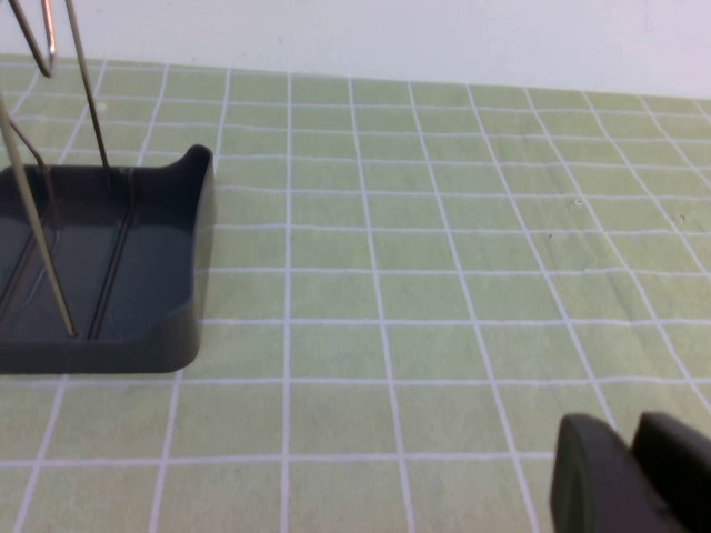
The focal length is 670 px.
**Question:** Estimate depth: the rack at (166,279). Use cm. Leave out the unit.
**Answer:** 37.2

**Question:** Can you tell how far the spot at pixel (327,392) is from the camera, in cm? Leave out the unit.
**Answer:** 32.6

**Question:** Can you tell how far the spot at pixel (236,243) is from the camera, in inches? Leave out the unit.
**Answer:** 15.7

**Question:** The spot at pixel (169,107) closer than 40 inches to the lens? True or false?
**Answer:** True

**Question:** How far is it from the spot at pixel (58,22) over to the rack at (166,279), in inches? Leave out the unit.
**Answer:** 11.1

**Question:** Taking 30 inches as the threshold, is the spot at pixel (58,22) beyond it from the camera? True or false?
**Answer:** False

